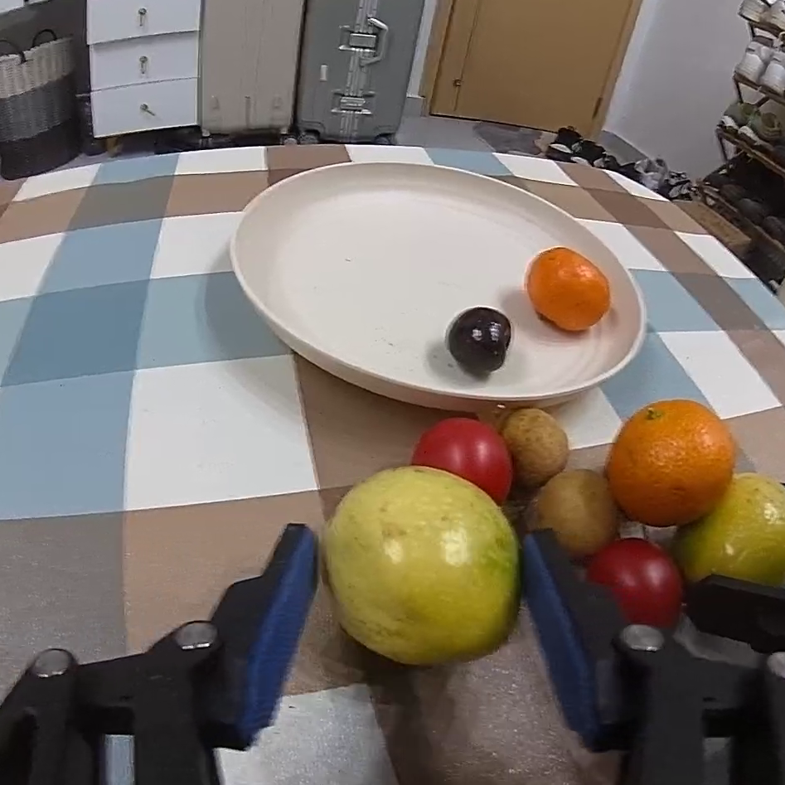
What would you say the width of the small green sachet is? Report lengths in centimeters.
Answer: No small green sachet in view
Locate the dark round fruit and estimate the distance from the camera (centimeters).
Answer: <479, 342>, 23.3 centimeters
